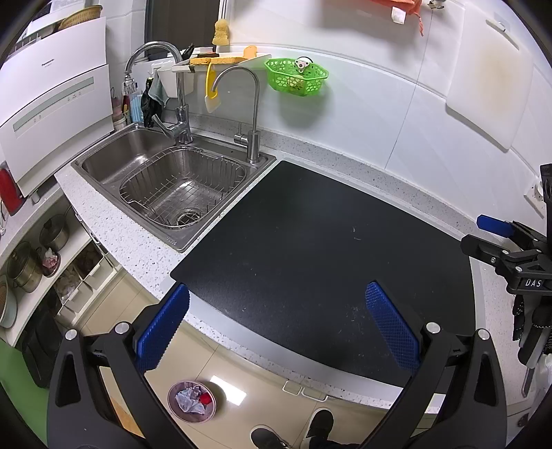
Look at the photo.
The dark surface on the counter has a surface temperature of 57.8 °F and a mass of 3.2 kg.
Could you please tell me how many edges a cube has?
Twelve edges
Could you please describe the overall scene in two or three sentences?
This is a kitchen seen from above, with a speckled pale countertop, a metal sink area and a dark rectangular surface lying on the counter. Black gripper jaws with blue tips reach in from the bottom of the view, and part of another black device with a blue tip is visible at the right. Shelves with pots and other kitchenware are on the left, above a tan tiled floor.
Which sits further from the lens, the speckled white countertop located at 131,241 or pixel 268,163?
Pixel 268,163
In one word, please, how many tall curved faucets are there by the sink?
Two
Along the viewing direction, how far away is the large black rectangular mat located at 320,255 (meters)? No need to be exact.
0.39 meters
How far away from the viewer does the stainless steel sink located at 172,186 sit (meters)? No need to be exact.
0.67 meters
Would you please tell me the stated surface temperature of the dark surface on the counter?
57.8 °F
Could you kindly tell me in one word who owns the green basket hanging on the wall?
Unknown
